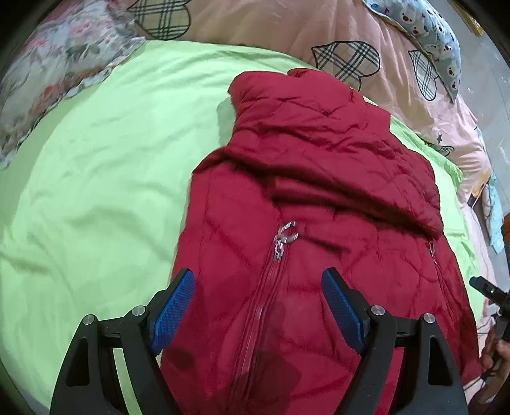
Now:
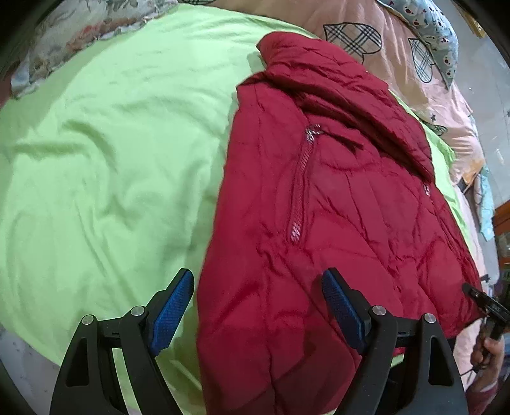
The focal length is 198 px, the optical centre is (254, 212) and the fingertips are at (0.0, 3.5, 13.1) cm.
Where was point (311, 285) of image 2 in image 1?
out of view
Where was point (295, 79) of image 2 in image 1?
[263, 158]
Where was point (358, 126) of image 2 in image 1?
[350, 205]
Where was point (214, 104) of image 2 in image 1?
[167, 205]
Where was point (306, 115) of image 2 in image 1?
[278, 207]
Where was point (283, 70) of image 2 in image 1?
[248, 143]
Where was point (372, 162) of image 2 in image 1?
[364, 251]
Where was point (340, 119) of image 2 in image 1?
[325, 203]
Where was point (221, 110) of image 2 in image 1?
[173, 217]
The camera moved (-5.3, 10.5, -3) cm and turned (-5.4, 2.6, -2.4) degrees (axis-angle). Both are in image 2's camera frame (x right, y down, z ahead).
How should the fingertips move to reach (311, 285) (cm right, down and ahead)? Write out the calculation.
Same point in image 1: out of view, so can't triangulate
Depth ≈ 12.9 cm
Right of the camera ≈ 4.0 cm
Down from the camera ≈ 5.1 cm
Offset = (right, down, depth) - fingertips = (4.0, 5.1, 12.9) - (0.0, 3.5, 13.1) = (4.0, 1.6, -0.2) cm
Between the fingers? maybe
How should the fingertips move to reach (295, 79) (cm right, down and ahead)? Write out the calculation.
Same point in image 1: (263, 158)
Lens distortion: too large to triangulate
Depth ≈ 21.7 cm
Right of the camera ≈ 5.5 cm
Down from the camera ≈ -17.9 cm
Offset = (right, down, depth) - fingertips = (5.5, -17.9, 21.7) - (0.0, 3.5, 13.1) = (5.5, -21.4, 8.6) cm
Between the fingers? no
